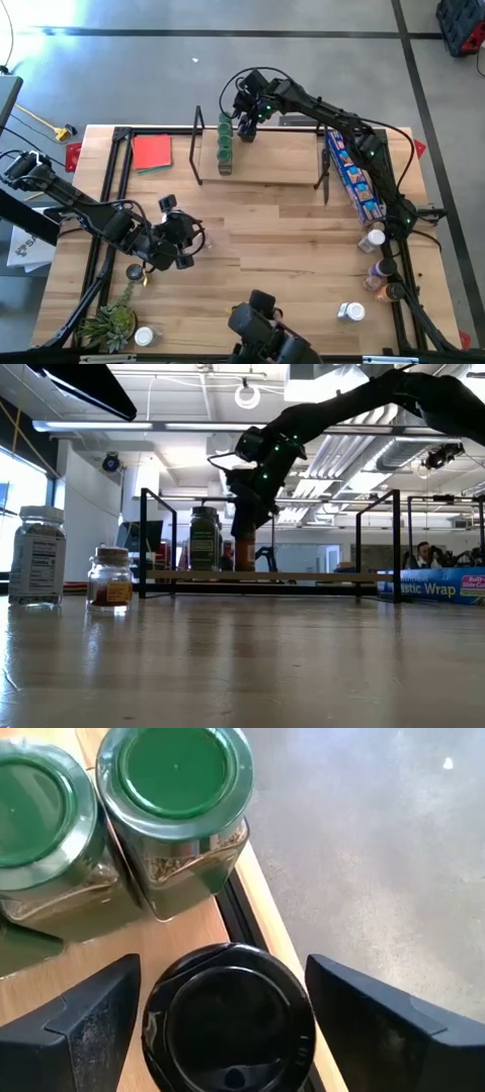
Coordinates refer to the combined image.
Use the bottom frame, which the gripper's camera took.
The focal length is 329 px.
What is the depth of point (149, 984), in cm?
18.3
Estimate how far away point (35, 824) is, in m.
0.084
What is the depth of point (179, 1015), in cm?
8.5
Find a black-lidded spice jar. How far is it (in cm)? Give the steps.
Position in the image: (228, 1016)
Opposite edges: (143, 1017), (313, 1017)
Span in the image = 313 - 143 = 170 px
Real span ≈ 4.4 cm
Distance = focal length * real span / span in the image = 329 * 4.4 / 170 = 8.5 cm
